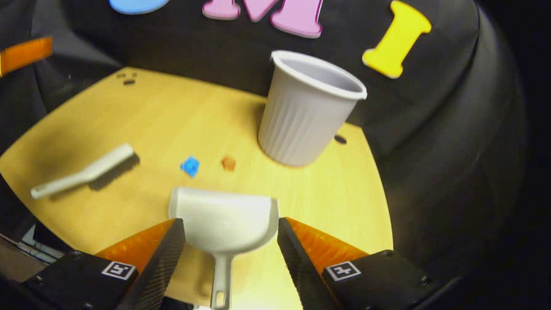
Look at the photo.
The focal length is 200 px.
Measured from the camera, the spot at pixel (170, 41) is 19.9 in away.
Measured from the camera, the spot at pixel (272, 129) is 17.9 in away.
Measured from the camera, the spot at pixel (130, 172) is 13.0 in away.
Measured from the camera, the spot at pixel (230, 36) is 19.6 in away.
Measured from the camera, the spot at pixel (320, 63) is 19.4 in away.
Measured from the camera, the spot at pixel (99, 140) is 13.5 in away.
